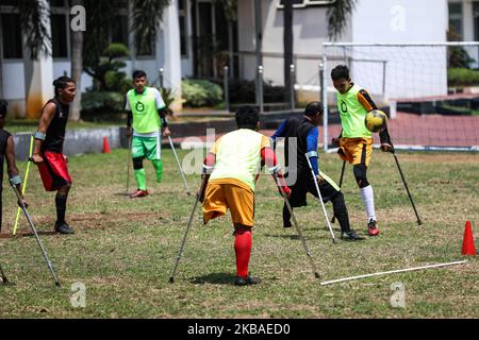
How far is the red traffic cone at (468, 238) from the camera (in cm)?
1179.7
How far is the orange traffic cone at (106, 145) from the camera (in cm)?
2498.4
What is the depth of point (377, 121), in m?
13.031
